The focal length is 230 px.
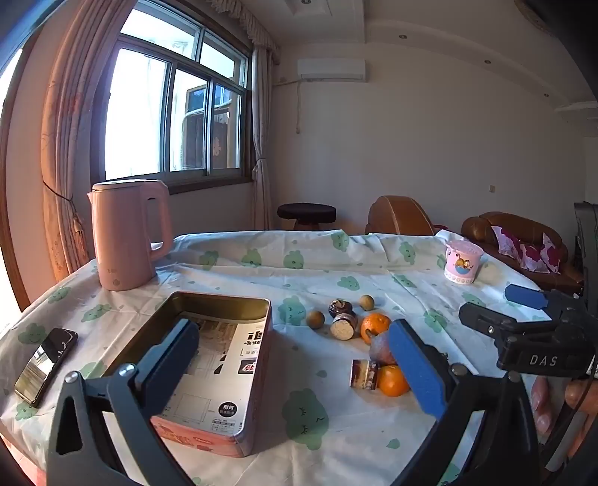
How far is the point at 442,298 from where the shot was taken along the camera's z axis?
378 millimetres

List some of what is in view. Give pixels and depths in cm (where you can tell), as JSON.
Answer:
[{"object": "brown fruit", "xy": [379, 351], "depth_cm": 21.9}, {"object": "pink kettle", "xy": [127, 236], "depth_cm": 36.1}, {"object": "tin box", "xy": [258, 374], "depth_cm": 19.1}, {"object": "dark phone", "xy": [47, 365]}]

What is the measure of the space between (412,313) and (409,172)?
2.42 meters

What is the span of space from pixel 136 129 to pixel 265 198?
1.58 metres

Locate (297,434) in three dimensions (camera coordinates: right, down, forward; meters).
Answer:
(0.004, 0.160, 0.159)

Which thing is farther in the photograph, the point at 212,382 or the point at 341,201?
the point at 341,201

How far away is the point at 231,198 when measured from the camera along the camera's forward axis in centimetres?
206.4

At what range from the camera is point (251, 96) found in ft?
6.57

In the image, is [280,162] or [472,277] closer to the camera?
[472,277]

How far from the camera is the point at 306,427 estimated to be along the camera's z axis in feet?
0.55

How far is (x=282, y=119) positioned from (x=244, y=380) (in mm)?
2774

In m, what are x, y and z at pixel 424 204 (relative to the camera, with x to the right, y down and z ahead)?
(1.522, -0.595, 2.274)

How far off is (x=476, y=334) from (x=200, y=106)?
7.148 ft

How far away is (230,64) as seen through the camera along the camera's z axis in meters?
1.81

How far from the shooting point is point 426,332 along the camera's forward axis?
288 millimetres

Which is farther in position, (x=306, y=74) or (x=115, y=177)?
(x=306, y=74)

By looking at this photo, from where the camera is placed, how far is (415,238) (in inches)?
21.95

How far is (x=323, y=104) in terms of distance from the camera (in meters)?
2.20
